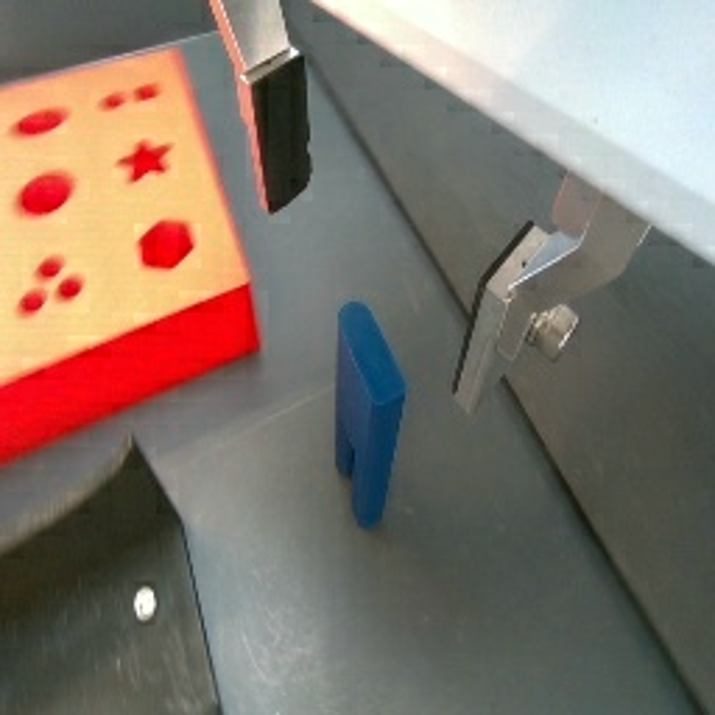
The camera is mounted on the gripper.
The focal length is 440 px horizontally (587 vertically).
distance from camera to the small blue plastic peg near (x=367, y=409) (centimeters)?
17.2 cm.
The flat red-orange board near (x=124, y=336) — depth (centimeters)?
24.0 cm.
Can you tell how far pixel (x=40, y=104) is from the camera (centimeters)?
33.3 cm.
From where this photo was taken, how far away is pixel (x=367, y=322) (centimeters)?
18.0 cm.
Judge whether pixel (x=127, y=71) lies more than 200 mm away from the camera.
Yes.
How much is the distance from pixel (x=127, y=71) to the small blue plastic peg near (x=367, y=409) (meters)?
0.330 m.
